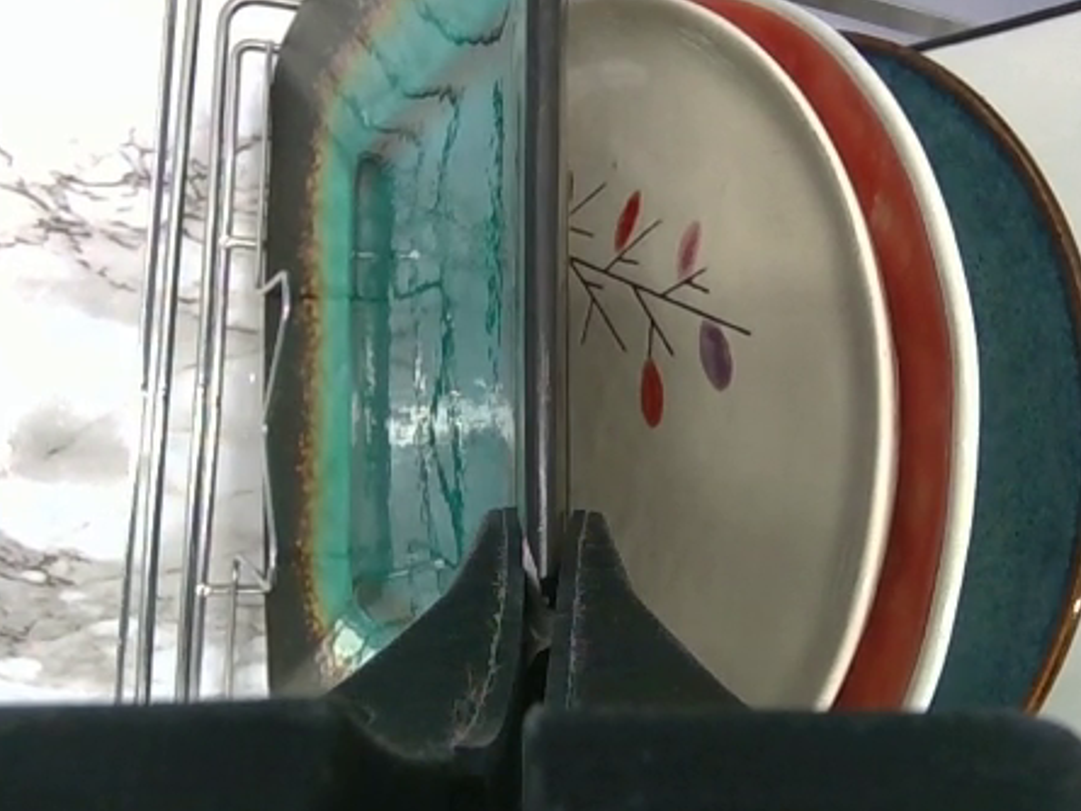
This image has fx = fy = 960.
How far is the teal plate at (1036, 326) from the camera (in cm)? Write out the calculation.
Actual size ≈ 12.1 cm
Edge pixels: (963, 82), (1039, 701)
Size in pixels = sqrt((1039 - 963)^2 + (701 - 82)^2) = 624 px
Depth = focal length * actual size / size in pixels = 960 * 12.1 / 624 = 18.6 cm
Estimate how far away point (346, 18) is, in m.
0.229
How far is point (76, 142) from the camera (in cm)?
30.3
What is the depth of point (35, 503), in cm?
29.8
